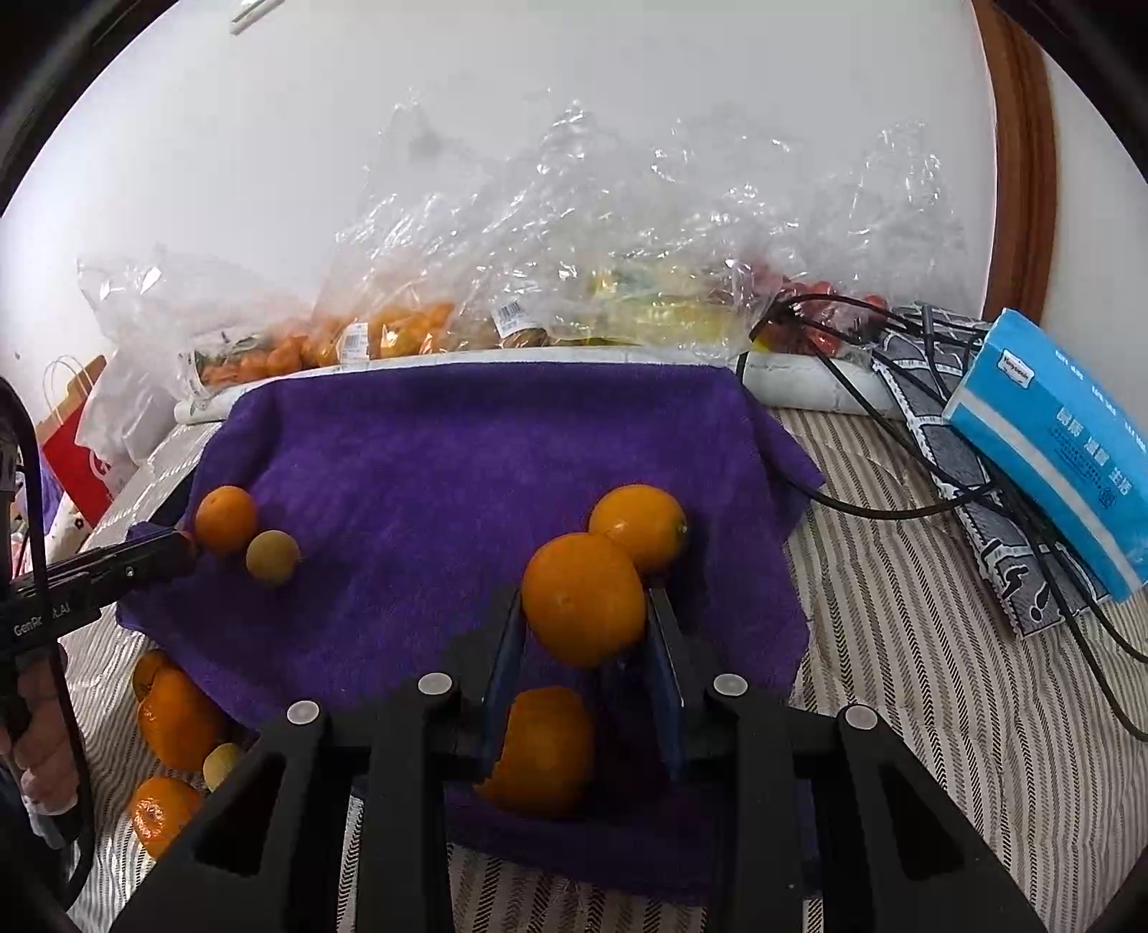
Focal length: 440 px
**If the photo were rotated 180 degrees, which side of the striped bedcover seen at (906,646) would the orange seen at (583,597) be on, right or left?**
Right.

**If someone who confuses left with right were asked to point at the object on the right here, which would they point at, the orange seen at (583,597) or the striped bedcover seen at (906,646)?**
The orange.

